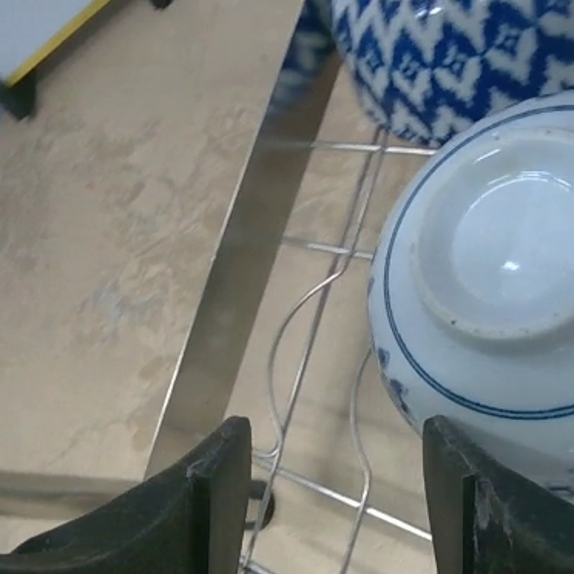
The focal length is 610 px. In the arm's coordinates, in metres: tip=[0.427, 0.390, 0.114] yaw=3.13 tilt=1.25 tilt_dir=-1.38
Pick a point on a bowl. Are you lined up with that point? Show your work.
Bowl: pixel (435, 57)
Spot straight below the gripper: (474, 472)
Error right in the image ≈ 0.028 m, ignoring height (the point only appears left of the landing spot because of the viewpoint)
Error up in the image ≈ 0.108 m
Image right, in the arm's axes = (cos(yaw), sin(yaw)) = (cos(3.13), sin(3.13)) = (-1.000, 0.012)
Image up, in the arm's axes = (-sin(yaw), cos(yaw)) = (-0.012, -1.000)
Move = error right × image right + error up × image up = 0.028 × (-1.000, 0.012) + 0.108 × (-0.012, -1.000) = (-0.029, -0.108) m
Target = tip + move = (0.427, 0.390) + (-0.029, -0.108) = (0.398, 0.282) m
Distance to move = √((-0.029)² + (-0.108)²) = 0.112 m
Lined up (within 0.02 m)? 0.112 ≥ 0.02, so no
